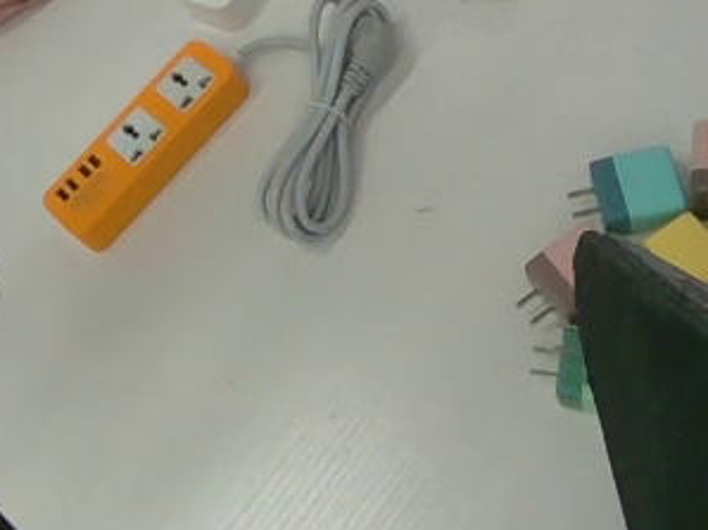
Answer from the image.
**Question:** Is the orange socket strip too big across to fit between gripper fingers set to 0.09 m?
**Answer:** No.

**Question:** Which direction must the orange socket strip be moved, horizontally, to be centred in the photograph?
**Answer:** Right.

